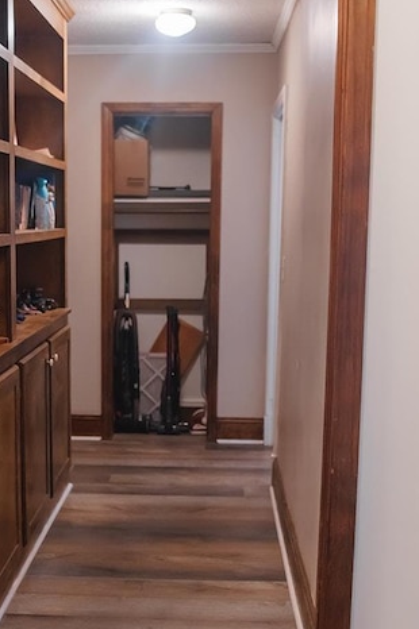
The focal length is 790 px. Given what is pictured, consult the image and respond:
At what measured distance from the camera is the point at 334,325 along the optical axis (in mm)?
1778

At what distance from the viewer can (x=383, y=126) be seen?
1.74 metres

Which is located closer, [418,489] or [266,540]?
[418,489]

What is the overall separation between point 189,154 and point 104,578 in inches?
131

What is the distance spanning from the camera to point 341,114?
5.76 feet

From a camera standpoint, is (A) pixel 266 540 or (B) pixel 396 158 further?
(A) pixel 266 540

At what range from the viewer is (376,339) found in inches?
70.5

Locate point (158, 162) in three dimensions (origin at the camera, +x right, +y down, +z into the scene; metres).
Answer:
(-0.37, -1.08, 5.63)

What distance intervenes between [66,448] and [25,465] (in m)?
1.00

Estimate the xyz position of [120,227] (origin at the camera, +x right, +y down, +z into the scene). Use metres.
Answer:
(-0.63, -0.61, 5.56)

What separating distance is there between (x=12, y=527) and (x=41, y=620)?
367 mm

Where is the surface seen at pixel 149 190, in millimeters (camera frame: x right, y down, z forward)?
(-409, -829, 5319)

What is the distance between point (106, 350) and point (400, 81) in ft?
12.0

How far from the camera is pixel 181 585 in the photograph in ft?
10.3

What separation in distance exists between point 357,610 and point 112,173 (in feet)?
12.2

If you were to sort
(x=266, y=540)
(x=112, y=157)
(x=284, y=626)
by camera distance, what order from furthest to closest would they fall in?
(x=112, y=157), (x=266, y=540), (x=284, y=626)

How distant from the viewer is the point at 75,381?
515cm

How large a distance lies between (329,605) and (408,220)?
903 mm

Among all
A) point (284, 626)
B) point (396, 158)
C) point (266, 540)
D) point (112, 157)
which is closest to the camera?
point (396, 158)

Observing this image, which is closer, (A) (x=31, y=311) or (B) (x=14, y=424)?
(B) (x=14, y=424)

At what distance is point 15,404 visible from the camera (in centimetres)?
296

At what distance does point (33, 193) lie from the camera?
3.75 meters

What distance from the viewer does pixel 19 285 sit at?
4108 mm
